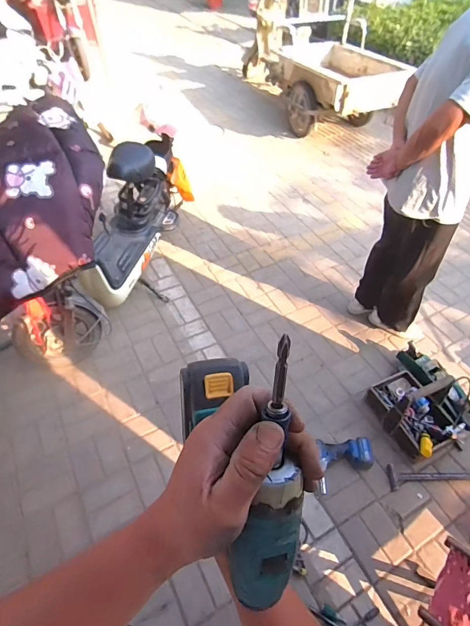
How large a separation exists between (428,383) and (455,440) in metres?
0.236

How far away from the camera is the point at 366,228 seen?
238.7 centimetres

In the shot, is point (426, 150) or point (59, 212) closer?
point (59, 212)

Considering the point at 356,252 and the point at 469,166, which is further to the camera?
the point at 356,252

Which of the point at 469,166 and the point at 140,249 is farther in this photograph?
the point at 140,249

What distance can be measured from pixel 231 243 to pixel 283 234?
33.8 cm

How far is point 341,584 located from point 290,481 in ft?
4.231

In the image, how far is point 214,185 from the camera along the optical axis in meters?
2.747

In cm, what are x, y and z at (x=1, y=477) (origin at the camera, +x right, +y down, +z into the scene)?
(-88.3, 62.7, 143.2)

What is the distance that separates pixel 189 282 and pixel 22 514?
1.290 m

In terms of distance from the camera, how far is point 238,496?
20.3cm

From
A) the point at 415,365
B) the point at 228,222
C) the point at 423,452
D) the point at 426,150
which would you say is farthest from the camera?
the point at 228,222

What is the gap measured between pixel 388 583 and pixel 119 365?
137.7cm

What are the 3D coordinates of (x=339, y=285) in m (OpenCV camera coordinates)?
(0.597, -0.157, 2.092)

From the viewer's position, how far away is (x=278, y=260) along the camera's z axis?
2269 mm

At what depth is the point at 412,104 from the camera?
1.262 metres

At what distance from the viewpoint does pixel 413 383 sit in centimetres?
154.1

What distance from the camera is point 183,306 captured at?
6.596ft

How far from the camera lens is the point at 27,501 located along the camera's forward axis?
138.1cm

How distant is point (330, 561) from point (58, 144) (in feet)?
5.138

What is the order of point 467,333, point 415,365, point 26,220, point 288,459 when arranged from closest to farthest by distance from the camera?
point 288,459 < point 26,220 < point 415,365 < point 467,333

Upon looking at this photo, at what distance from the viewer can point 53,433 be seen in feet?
5.073

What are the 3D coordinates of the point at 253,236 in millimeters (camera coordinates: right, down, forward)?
(121, -491, 2413)
